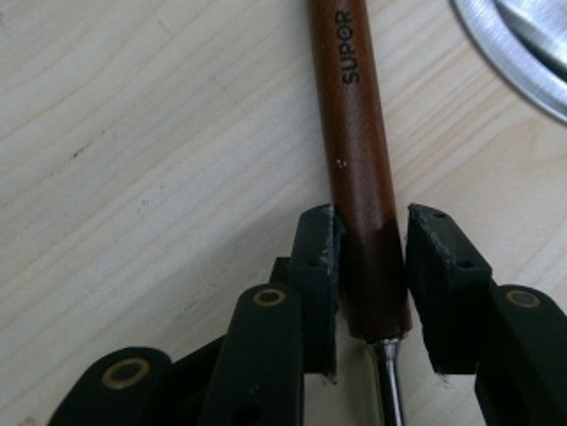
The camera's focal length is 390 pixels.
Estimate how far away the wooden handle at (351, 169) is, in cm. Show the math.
Physical span ≈ 1.5 cm
Endpoints: (329, 172), (389, 164)
Apparent span = √((389 − 329)² + (172 − 164)²) = 61 px
Depth = focal length × physical span ÷ apparent span = 390 × 1.5 ÷ 61 = 9.6 cm
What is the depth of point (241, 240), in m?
0.117
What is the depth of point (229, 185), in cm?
11.8
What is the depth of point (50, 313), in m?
0.112
